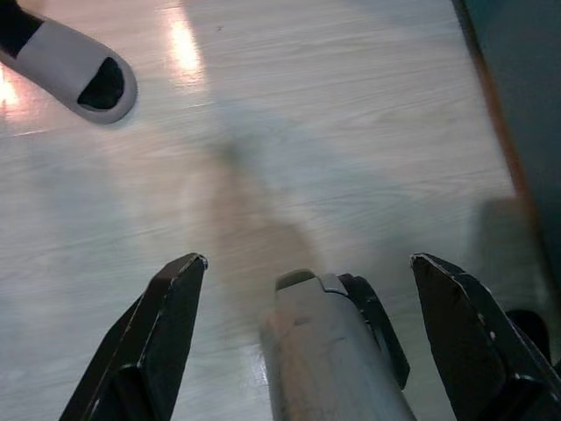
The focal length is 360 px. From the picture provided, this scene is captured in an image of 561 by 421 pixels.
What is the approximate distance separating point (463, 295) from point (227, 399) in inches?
19.60

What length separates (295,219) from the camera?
545mm

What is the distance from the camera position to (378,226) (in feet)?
1.81

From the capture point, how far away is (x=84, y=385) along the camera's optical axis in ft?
0.21

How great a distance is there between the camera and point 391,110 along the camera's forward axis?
57.6 centimetres

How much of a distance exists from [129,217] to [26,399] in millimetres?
275

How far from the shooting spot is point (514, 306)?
551mm

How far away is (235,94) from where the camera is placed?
0.57m

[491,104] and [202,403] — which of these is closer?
[202,403]

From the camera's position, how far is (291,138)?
1.837ft

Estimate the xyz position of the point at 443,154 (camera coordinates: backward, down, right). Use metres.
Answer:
(-0.572, -0.086, 0.260)

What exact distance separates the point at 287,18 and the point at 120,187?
385 millimetres

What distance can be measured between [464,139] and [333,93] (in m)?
0.23

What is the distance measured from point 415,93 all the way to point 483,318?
577mm

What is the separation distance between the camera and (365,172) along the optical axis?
22.02 inches

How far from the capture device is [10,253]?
20.18 inches

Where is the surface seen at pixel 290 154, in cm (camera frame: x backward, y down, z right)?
(-55.7, -8.3, 1.2)

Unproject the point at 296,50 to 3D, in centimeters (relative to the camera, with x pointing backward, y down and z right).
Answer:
(-58.3, -25.9, 2.3)

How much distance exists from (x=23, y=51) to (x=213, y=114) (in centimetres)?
27.4
